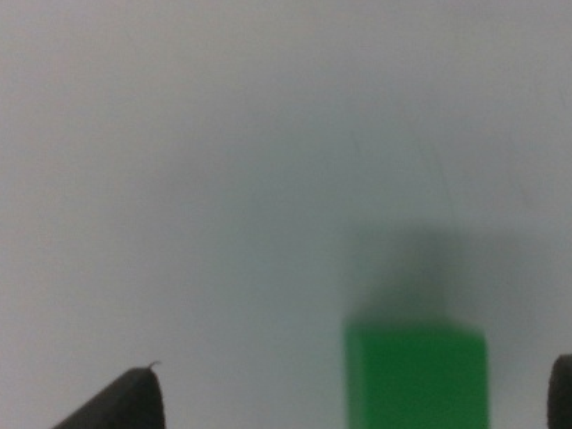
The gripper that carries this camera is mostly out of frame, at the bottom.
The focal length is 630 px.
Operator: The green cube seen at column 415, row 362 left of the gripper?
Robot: no
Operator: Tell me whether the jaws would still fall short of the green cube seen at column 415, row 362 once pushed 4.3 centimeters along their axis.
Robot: yes
